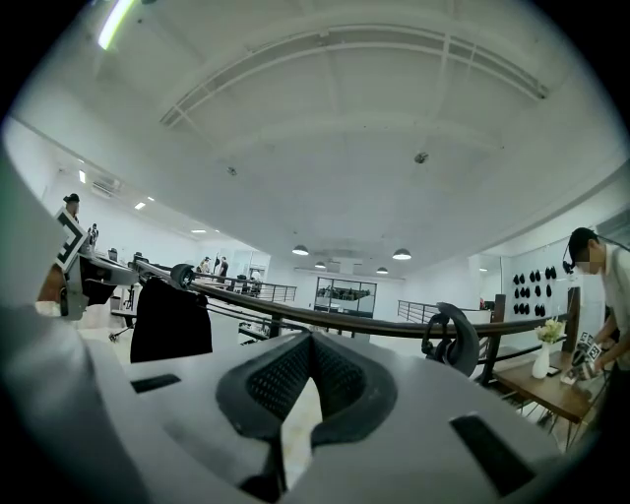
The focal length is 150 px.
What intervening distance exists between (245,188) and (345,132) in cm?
249.8

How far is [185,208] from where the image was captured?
2312 mm

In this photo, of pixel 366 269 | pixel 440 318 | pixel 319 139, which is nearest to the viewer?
pixel 440 318

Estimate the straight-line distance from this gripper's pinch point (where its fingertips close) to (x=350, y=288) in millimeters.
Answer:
7154

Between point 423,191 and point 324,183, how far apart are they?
2.170 meters

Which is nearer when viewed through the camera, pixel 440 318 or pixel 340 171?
pixel 440 318

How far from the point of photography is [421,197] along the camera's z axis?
2749mm

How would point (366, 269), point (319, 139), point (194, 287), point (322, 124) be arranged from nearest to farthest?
point (194, 287), point (322, 124), point (319, 139), point (366, 269)

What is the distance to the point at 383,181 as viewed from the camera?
2.700 m

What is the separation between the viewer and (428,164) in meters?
2.015

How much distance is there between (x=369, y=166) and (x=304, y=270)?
18.887 ft

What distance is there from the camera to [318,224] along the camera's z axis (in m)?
4.660

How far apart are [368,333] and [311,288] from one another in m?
6.554

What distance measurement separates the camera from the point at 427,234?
385.6cm

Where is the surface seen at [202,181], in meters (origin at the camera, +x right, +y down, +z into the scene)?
(-2.232, -1.532, 2.348)

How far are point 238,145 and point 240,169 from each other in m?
0.600

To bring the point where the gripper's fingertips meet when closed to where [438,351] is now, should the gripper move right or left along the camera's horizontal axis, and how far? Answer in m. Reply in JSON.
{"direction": "right", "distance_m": 0.346}

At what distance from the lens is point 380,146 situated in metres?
2.007

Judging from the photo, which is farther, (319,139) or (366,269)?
(366,269)

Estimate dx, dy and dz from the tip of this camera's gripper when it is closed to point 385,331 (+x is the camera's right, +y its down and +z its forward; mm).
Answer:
(369, 320, 573)

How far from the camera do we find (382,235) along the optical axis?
4.552 m

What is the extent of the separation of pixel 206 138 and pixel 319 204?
9.597ft

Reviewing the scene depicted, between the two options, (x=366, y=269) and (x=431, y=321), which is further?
(x=366, y=269)

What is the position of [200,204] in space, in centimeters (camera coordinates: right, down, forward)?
(-236.4, -112.7, 253.3)

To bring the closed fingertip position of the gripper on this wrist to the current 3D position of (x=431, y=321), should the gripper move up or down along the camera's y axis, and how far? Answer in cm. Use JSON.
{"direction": "down", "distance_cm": 13.4}

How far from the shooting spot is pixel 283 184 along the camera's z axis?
3218 mm

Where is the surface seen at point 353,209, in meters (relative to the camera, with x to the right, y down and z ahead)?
(1.020, -1.294, 3.709)
